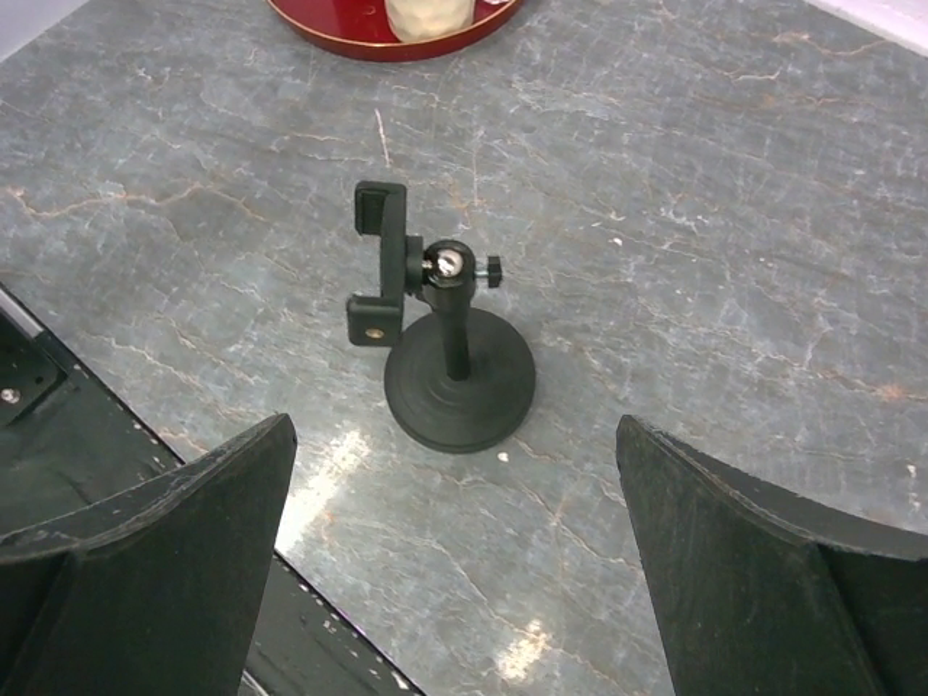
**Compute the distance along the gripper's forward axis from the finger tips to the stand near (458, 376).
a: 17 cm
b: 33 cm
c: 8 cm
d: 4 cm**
a

